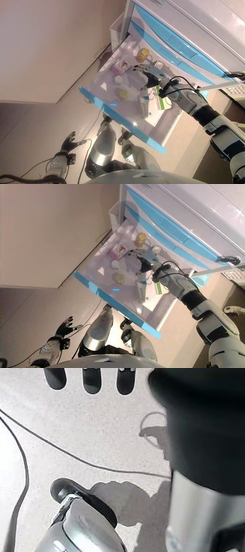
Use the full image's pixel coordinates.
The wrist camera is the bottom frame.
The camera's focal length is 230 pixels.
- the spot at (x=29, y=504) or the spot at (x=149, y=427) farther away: the spot at (x=149, y=427)
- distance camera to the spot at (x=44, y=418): 0.532m
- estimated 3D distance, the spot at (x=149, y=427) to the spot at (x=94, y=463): 0.174m
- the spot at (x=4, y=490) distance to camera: 0.505m
